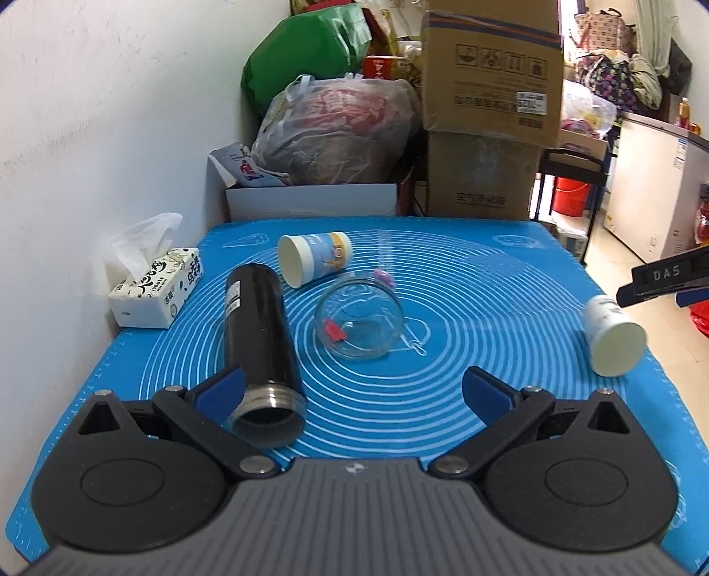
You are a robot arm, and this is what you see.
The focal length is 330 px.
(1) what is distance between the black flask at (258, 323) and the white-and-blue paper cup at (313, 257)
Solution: It comes to 15.4 centimeters.
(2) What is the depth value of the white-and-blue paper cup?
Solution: 40.7 centimeters or so.
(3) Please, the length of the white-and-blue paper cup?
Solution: Maybe 9.8 centimeters.
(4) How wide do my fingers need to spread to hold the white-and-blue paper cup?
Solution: The white-and-blue paper cup: about 5.9 centimeters.
